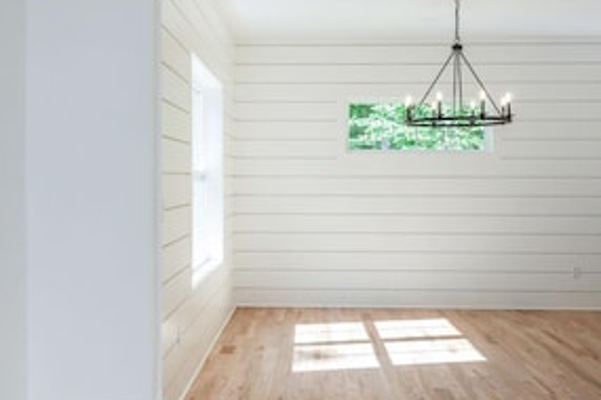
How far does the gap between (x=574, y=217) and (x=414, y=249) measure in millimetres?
1490

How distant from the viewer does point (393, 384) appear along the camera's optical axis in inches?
184

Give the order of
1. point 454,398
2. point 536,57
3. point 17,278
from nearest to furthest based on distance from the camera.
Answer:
point 17,278, point 454,398, point 536,57

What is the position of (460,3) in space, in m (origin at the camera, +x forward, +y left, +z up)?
(5.95, -1.19, 1.48)

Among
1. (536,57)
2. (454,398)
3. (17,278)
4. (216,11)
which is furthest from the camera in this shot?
(536,57)

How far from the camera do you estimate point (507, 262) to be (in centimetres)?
742

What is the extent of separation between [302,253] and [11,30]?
4.46m

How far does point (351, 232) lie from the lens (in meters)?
7.40

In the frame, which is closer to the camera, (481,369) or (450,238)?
(481,369)

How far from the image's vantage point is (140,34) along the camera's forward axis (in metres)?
3.50

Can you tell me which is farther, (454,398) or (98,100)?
(454,398)

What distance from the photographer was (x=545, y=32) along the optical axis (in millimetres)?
7106

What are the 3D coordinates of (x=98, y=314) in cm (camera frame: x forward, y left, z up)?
(352, 92, -52)

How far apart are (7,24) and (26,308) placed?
1267 millimetres

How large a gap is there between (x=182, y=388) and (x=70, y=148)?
157 cm

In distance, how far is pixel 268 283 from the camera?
24.2ft

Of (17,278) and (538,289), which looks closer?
(17,278)

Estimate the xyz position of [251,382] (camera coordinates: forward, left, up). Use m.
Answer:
(4.69, 0.30, -1.09)

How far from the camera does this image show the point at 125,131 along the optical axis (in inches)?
138

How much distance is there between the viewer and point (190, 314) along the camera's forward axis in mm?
4665

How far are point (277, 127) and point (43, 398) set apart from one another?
13.9 ft

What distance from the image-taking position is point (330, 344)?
5.79 m

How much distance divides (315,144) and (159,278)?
397 centimetres
